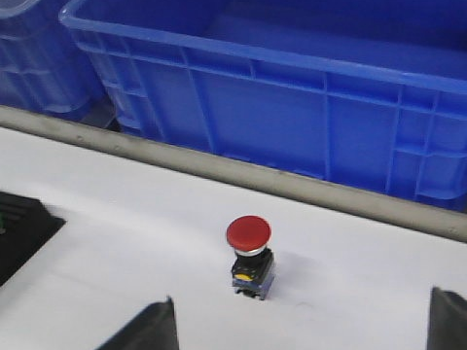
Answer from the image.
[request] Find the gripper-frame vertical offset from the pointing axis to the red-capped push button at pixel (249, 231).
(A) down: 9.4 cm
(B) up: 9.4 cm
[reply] (A)
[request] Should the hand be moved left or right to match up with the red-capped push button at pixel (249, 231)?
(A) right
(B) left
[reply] (B)
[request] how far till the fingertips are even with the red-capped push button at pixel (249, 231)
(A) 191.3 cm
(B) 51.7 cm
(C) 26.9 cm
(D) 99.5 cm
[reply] (C)
